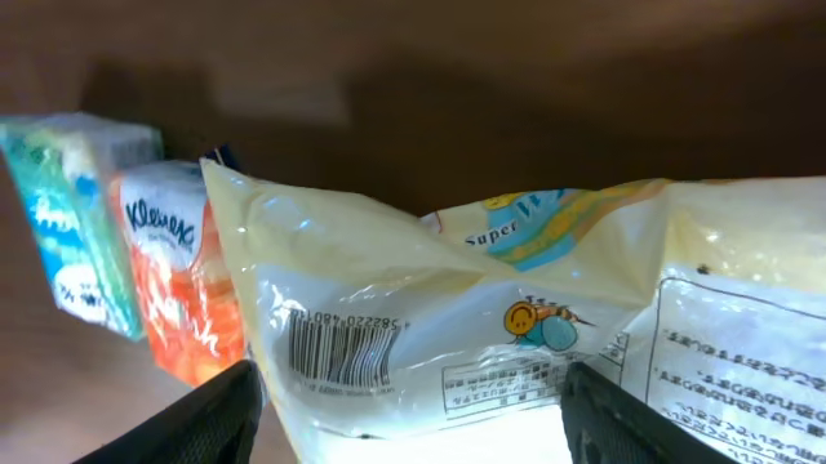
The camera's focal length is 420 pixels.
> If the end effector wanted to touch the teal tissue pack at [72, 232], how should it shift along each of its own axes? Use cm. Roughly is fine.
Left by 12 centimeters, up by 1 centimeter and forward by 6 centimeters
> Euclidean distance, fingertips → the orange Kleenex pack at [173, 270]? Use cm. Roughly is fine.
8 centimeters
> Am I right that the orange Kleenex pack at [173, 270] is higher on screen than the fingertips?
Yes
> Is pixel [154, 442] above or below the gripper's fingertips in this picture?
Below
